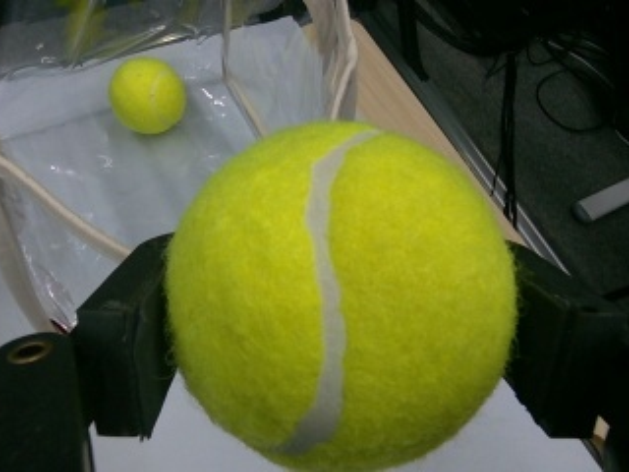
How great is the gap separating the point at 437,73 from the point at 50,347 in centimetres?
161.6

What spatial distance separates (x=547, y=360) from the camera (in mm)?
75

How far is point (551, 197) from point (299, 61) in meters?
1.164

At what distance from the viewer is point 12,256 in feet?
0.635

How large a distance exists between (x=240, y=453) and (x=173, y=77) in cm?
31.2

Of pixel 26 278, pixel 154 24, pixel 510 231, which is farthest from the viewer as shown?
pixel 510 231

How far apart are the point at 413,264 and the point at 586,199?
1.513 m

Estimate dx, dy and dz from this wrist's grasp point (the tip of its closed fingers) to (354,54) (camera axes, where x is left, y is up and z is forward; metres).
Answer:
(-0.016, 0.093, 0.090)

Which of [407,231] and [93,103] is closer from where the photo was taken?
[407,231]

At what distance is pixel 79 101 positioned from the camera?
0.393 meters

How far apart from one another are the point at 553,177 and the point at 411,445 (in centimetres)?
153.9

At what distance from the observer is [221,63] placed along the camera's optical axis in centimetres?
45.2

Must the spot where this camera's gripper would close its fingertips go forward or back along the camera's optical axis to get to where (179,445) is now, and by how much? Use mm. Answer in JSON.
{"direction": "forward", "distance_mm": 191}

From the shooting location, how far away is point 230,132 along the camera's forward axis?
16.63 inches

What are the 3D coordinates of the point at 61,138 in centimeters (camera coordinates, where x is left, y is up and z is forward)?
(23.5, 9.0, 38.3)

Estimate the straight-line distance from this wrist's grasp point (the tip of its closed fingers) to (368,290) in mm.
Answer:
53

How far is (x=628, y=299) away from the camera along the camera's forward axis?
1.257 meters

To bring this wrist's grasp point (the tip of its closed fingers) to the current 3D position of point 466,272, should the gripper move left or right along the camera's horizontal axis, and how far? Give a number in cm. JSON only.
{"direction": "right", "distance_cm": 2.0}

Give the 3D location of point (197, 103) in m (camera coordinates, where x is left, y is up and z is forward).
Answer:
(0.119, 0.135, 0.429)

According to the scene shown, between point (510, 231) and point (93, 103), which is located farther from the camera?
point (510, 231)

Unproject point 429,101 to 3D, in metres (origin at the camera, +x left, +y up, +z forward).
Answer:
(-0.380, 0.447, 1.436)

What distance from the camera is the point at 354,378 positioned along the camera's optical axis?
0.060 metres

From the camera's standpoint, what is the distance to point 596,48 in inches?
66.87

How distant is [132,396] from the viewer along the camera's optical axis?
2.66 inches

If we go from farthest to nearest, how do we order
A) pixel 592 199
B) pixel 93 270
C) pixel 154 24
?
pixel 592 199, pixel 154 24, pixel 93 270

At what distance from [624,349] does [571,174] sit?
1571mm
